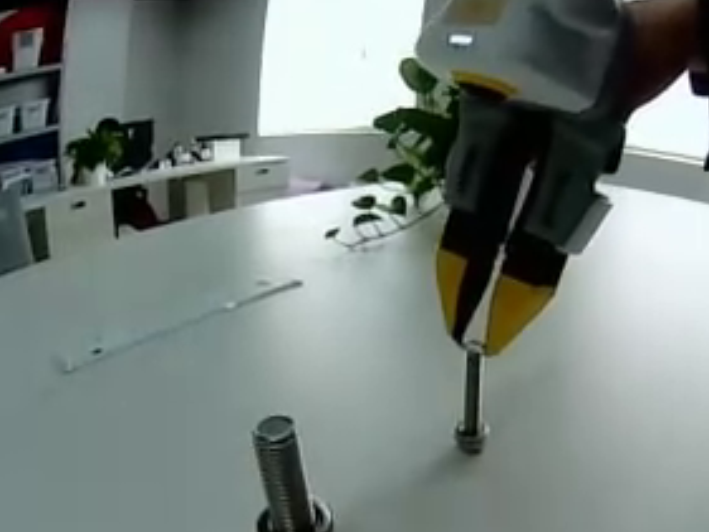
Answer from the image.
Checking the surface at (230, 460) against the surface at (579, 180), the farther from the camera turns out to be the surface at (230, 460).
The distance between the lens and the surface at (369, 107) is three thousand four hundred ninety-seven millimetres.
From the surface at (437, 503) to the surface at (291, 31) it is four thousand two hundred sixty millimetres.
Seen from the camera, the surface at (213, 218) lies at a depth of one thousand one hundred forty millimetres.
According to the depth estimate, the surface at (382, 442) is three hundred one millimetres from the camera.
